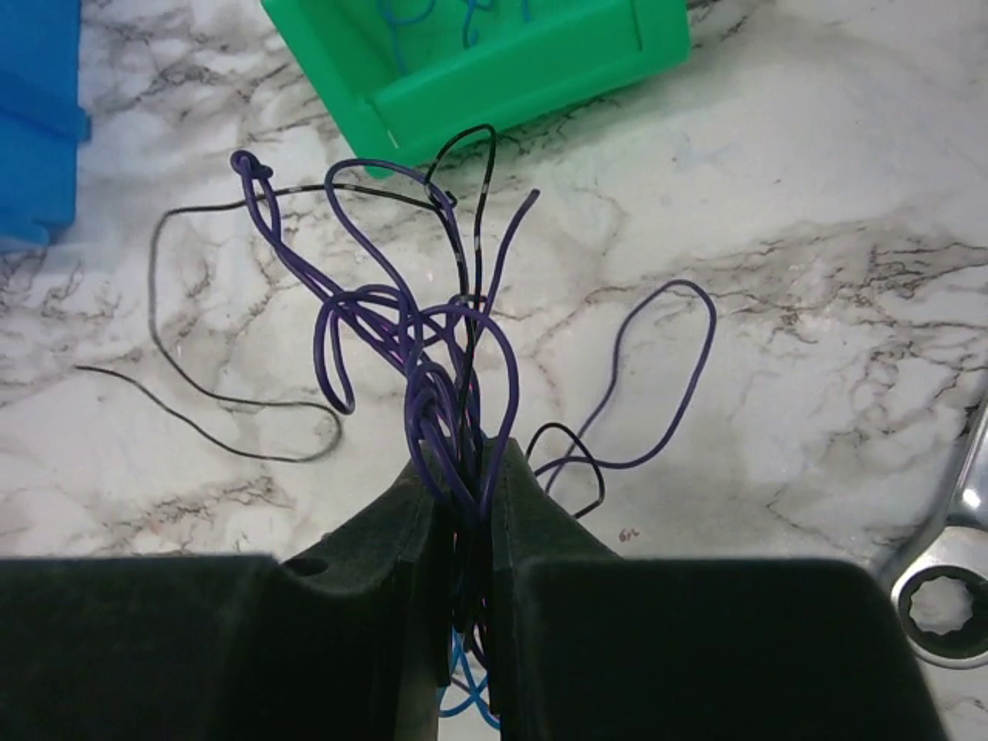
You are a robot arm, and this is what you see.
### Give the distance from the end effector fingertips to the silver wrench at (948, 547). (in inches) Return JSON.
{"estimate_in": 6.2}

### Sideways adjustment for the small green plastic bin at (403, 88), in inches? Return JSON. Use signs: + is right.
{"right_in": -1.0}

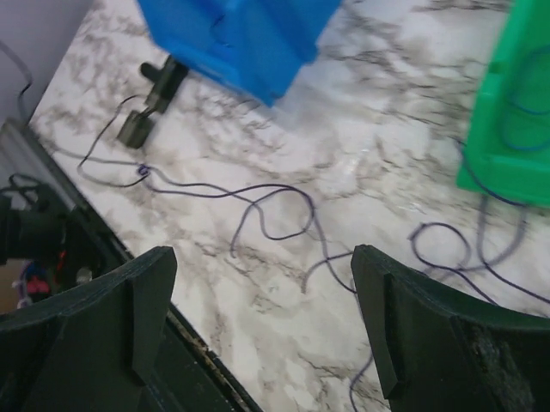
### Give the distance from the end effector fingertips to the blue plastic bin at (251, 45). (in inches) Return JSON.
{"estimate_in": 7.1}

